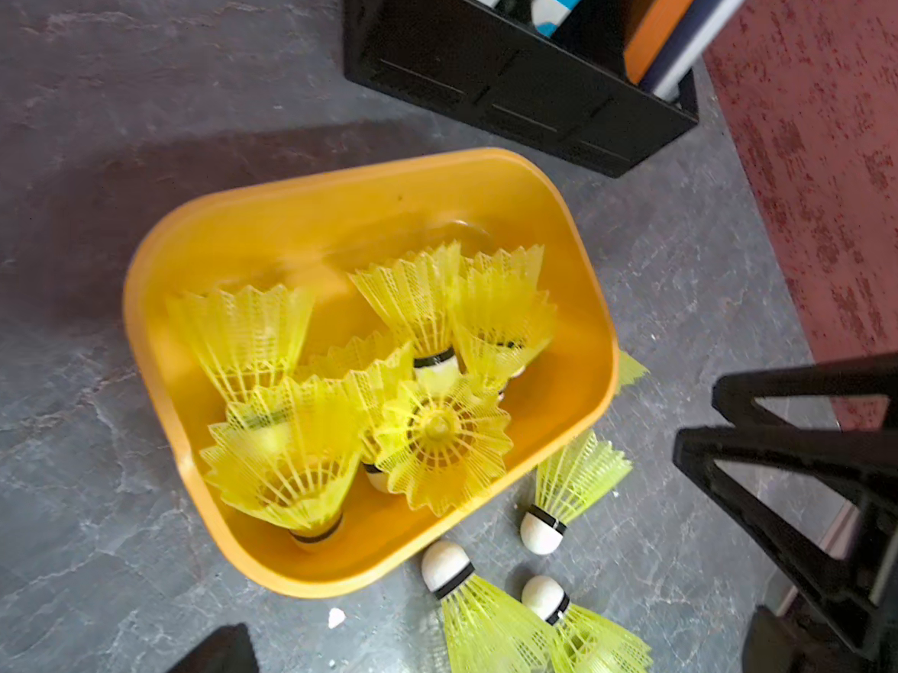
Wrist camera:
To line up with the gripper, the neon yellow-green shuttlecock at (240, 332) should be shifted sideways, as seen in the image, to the right.
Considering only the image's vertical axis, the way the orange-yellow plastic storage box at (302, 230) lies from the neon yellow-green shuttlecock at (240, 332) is up.
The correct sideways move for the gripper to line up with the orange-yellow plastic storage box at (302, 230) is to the left.
